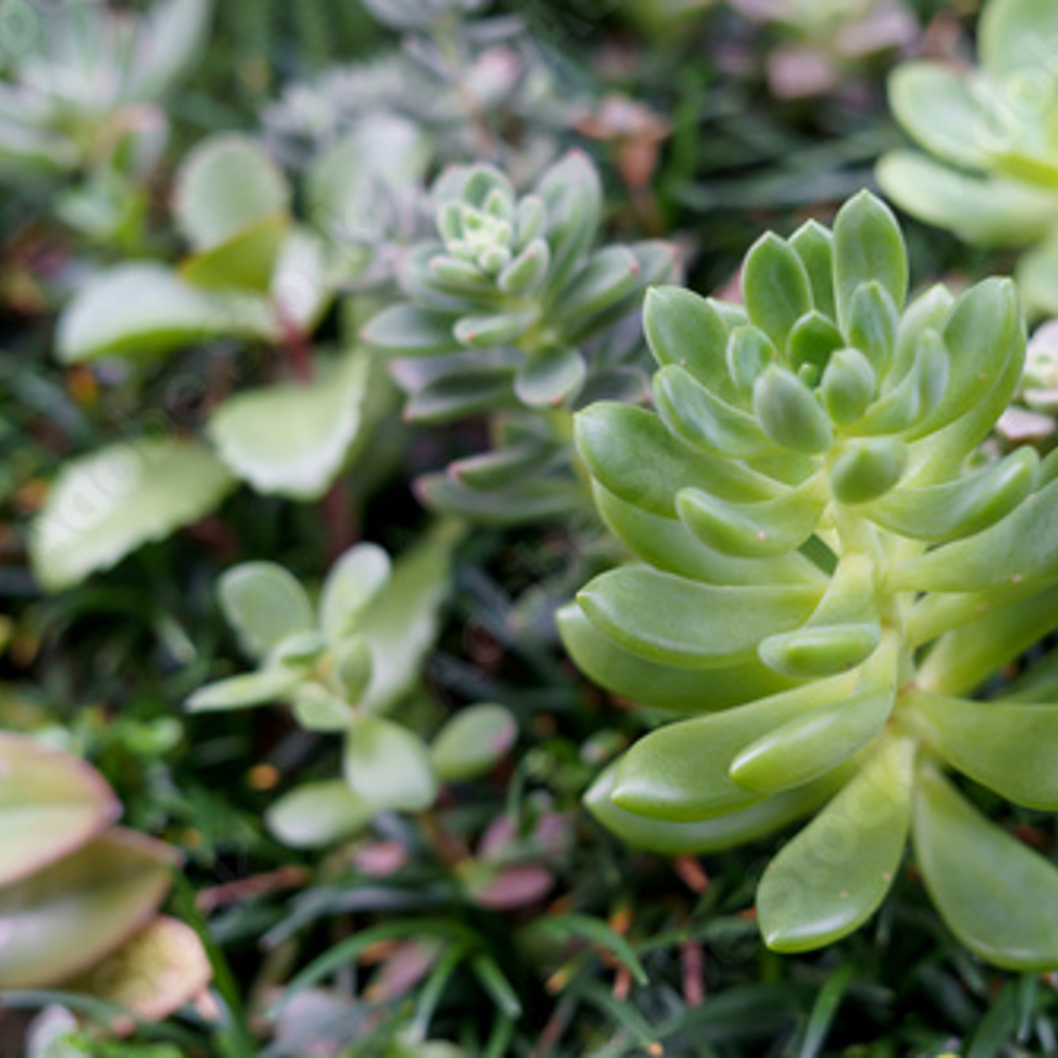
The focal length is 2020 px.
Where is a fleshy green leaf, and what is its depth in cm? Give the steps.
Position in the image: (707, 828)
Endpoints: (600, 822), (850, 774)
Span in pixels = sqrt((850 - 600)**2 + (822 - 774)**2) = 255 px
Actual span ~ 3.4 cm
Depth = focal length * actual span / span in pixels = 2020 * 3.4 / 255 = 26.9 cm
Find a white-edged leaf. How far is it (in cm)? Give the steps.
Position in the image: (153, 315)
Endpoints: (58, 324), (270, 312)
Span in pixels = sqrt((270 - 58)**2 + (324 - 312)**2) = 212 px
Actual span ~ 3.5 cm
Depth = focal length * actual span / span in pixels = 2020 * 3.5 / 212 = 33.3 cm
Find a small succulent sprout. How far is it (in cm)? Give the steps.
Position in the image: (866, 593)
Endpoints: (764, 239), (974, 948)
Span in pixels = sqrt((974 - 764)**2 + (948 - 239)**2) = 739 px
Actual span ~ 9.1 cm
Depth = focal length * actual span / span in pixels = 2020 * 9.1 / 739 = 24.9 cm
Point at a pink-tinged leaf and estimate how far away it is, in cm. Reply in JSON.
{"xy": [68, 910], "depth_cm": 30.1}
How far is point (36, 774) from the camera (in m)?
0.297
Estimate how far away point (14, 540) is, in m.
0.360
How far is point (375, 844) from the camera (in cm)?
30.8
